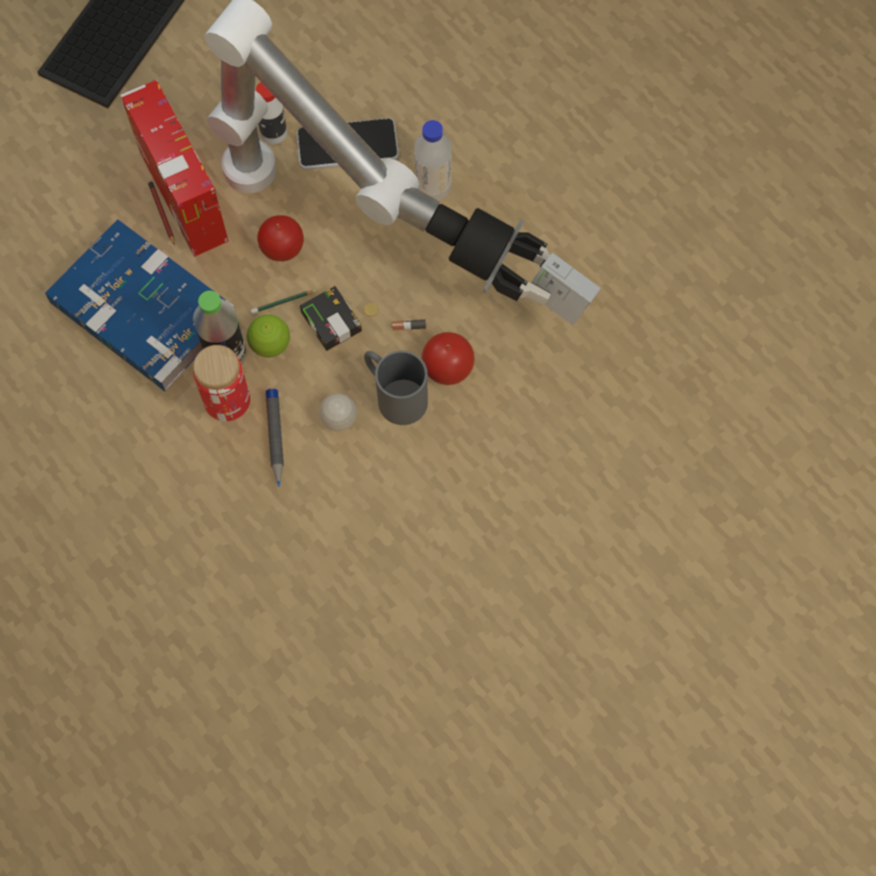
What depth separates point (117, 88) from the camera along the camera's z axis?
2535 mm

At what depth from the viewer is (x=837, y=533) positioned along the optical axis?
2278 millimetres

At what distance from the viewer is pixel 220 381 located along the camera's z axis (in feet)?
7.30

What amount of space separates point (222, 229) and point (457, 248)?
416mm

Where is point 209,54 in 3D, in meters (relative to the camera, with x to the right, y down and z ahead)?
(-0.363, -0.609, 2.572)

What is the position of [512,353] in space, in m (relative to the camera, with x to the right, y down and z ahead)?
(0.109, -0.124, 2.381)

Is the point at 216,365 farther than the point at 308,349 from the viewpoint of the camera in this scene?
No

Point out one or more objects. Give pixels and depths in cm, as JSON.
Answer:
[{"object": "box", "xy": [330, 318], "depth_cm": 237.5}, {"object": "bottle", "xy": [218, 324], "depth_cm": 224.3}]

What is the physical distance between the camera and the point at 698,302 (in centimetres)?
240.9

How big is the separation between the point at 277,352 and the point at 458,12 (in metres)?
0.67

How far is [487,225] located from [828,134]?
655 mm

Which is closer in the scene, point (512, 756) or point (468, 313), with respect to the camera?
point (512, 756)

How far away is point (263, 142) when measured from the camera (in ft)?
8.12

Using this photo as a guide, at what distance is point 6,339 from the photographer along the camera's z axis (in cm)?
239.4

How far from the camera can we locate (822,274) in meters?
2.42

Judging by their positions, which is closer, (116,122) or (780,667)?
(780,667)

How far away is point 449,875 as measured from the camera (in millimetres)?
2112

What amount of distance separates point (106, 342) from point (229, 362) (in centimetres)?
24.0
